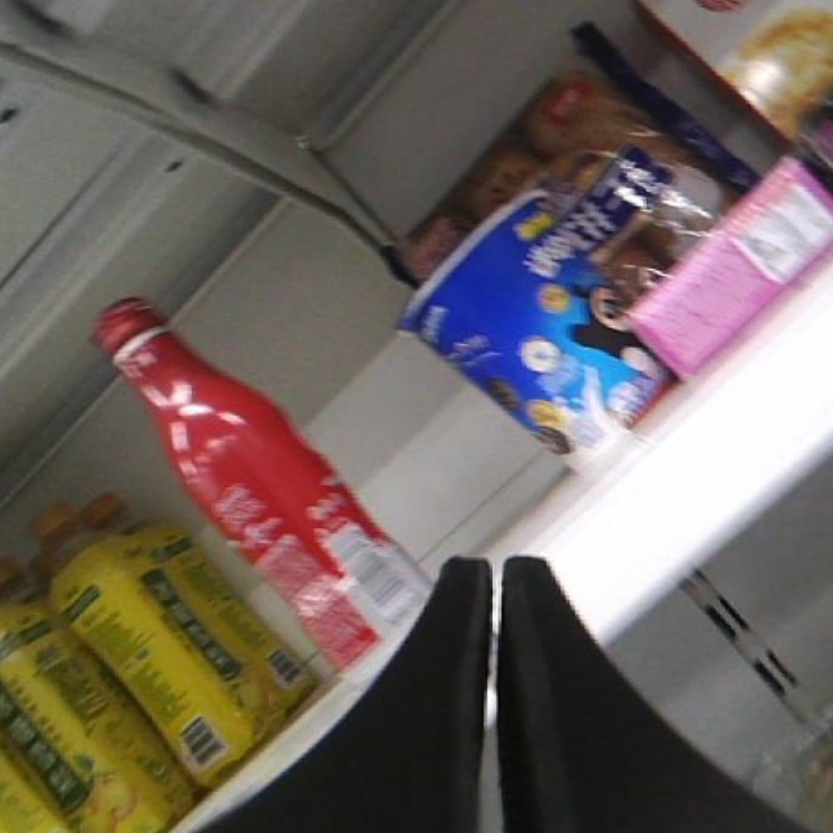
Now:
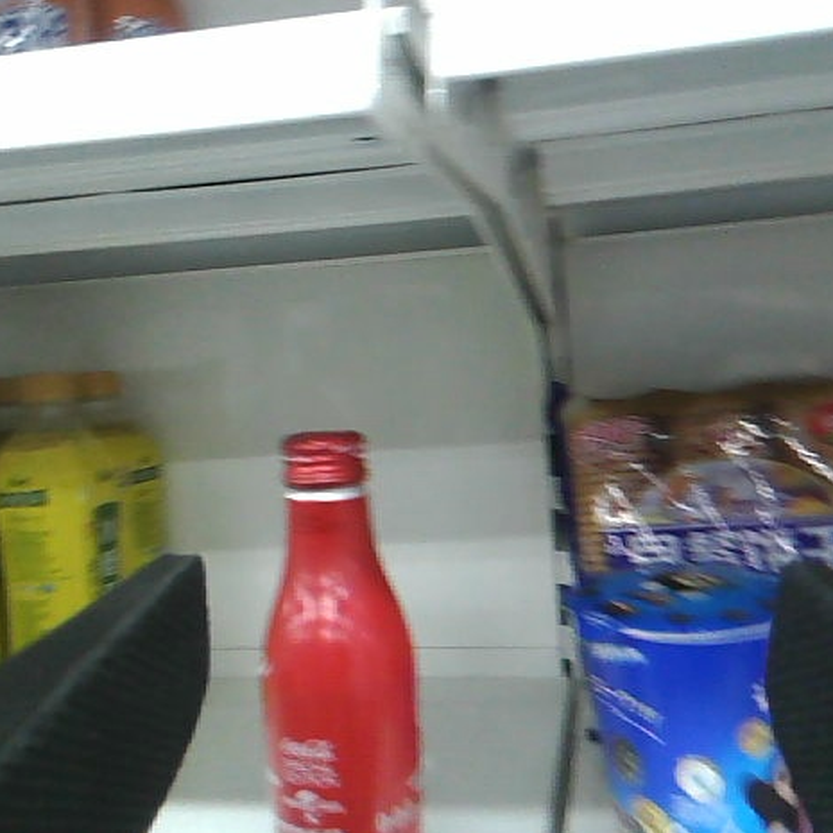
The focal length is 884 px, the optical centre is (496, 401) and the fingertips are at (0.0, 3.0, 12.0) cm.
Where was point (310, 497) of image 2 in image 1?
[126, 353]
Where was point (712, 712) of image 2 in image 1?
[514, 302]
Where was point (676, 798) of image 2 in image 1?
[538, 380]
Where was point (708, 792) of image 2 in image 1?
[554, 359]
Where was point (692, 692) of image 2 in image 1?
[491, 300]
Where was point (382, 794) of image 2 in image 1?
[301, 494]
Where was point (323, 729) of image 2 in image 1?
[229, 478]
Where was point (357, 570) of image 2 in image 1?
[189, 373]
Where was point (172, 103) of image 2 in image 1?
out of view
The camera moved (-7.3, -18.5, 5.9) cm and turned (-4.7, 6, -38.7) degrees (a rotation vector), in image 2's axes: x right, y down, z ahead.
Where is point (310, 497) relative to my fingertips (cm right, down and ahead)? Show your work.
Match in image 1: (126, 353)
Lens distortion: small
With the camera's turn undone = (126, 353) rotated by (4.7, -6, 38.7) degrees = (156, 13)
Shift in y = 13 - 497 = -484 px
Pixels from centre = 13 - 401 = -388 px
Depth = (focal length * move down - pixels from centre * move ahead) / shift = (884 * (-18.5) - (-388) * 5.9) / (-484) = (-16354 - (-2289.2)) / (-484) = -14064.8 / (-484) = 29.1 cm
Right of the camera = (x - centre x) * depth / focal length = (310 - 496) * 29.1 / 884 = -6.1 cm
Down from the camera = (y - centre y) * depth / focal length = (497 - 401) * 29.1 / 884 = 3.2 cm
Offset = (right, down, depth) - fingertips = (-6.1, 3.2, 29.1) - (0.0, 3.0, 12.0) = (-6.1, 0.2, 17.1) cm
Between the fingers? no
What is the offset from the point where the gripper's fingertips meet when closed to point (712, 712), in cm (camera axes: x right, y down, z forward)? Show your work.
Match in image 1: (514, 302)
Lens distortion: small
With the camera's turn undone = (514, 302) rotated by (4.7, -6, 38.7) degrees = (510, 236)
Shift in y = 236 - 712 = -476 px
Pixels from centre = 236 - 401 = -165 px
Depth = (focal length * move down - pixels from centre * move ahead) / shift = (884 * (-18.5) - (-165) * 5.9) / (-476) = (-16354 - (-973.5)) / (-476) = -15380.5 / (-476) = 32.3 cm
Right of the camera = (x - centre x) * depth / focal length = (712 - 496) * 32.3 / 884 = 7.9 cm
Down from the camera = (y - centre y) * depth / focal length = (712 - 401) * 32.3 / 884 = 11.4 cm
Offset = (right, down, depth) - fingertips = (7.9, 11.4, 32.3) - (0.0, 3.0, 12.0) = (7.9, 8.4, 20.3) cm
Between the fingers? no
